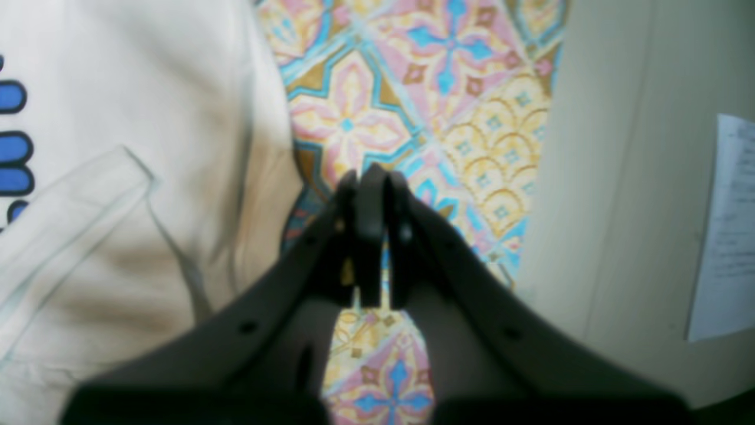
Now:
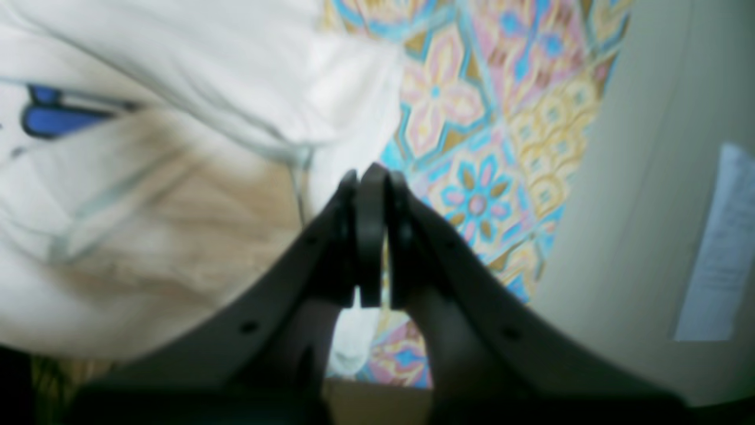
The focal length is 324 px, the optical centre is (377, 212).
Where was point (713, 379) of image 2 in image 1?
[744, 374]
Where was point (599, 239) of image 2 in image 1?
[576, 247]
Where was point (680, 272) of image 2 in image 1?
[684, 266]
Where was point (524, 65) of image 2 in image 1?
[448, 77]
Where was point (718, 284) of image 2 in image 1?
[735, 271]
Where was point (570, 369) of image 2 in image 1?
on the gripper
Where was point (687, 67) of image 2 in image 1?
[656, 37]
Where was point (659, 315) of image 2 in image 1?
[666, 316]
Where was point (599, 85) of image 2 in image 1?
[545, 81]
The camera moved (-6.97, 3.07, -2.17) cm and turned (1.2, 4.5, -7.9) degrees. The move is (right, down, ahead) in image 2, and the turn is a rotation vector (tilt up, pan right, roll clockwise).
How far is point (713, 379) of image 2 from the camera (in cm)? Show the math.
In image 1: (744, 374)
Lens distortion: too large to triangulate
Estimated depth ≈ 39.8 cm
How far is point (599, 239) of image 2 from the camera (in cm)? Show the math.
In image 1: (576, 247)
Lens distortion: small
Corrected for the turn = (576, 247) rotated by (-1.2, -4.5, 7.9) degrees = (536, 277)
Parallax in x = 536 − 599 = -63 px
Pixels from centre = 536 − 377 = 159 px
Depth = (focal length × move right − pixels from centre × move ahead) / parallax = (324 × (-6.97) − 159 × (-2.17)) / (-63) = (-2258.28 − (-345.03)) / (-63) = -1913.25 / (-63) = 30.4 cm
